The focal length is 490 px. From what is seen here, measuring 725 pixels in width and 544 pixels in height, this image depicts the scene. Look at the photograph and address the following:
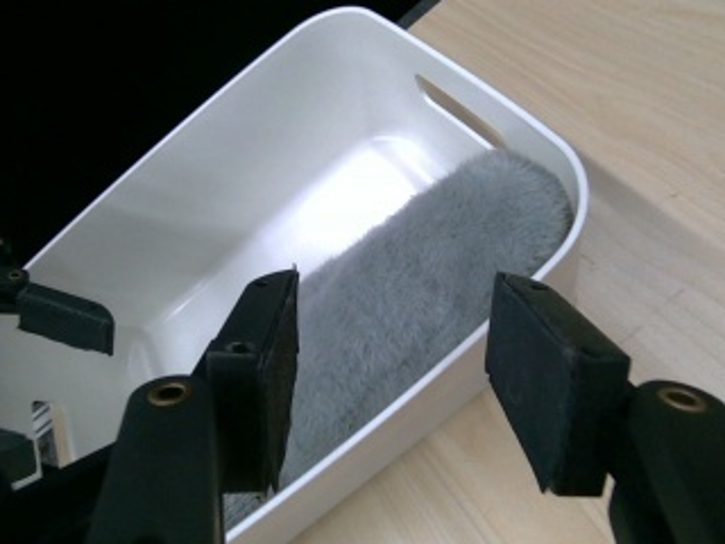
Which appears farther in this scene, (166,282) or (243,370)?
(166,282)

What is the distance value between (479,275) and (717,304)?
0.384 feet

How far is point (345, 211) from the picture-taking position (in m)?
0.324

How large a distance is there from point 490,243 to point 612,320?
88mm

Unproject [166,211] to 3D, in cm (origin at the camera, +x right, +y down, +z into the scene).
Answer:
(-11.9, -3.7, 29.6)

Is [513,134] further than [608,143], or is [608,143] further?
[608,143]

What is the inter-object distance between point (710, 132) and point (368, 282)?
0.641 ft

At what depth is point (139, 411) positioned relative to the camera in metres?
0.064

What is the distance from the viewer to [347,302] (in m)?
0.214

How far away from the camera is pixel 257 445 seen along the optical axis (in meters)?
0.073

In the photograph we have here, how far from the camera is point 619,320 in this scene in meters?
0.235

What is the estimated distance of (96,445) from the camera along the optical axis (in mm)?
282

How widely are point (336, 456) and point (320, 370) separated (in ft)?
0.159

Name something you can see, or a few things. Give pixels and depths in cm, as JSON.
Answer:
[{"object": "white bin", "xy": [241, 193], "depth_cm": 31.3}, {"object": "grey fuzzy glove", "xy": [411, 282], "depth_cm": 20.8}]

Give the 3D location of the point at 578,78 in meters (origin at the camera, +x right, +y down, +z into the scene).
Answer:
(0.131, -0.118, 0.302)

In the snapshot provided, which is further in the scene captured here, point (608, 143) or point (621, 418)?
point (608, 143)

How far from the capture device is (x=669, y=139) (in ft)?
0.863

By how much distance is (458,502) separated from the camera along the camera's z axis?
228 millimetres
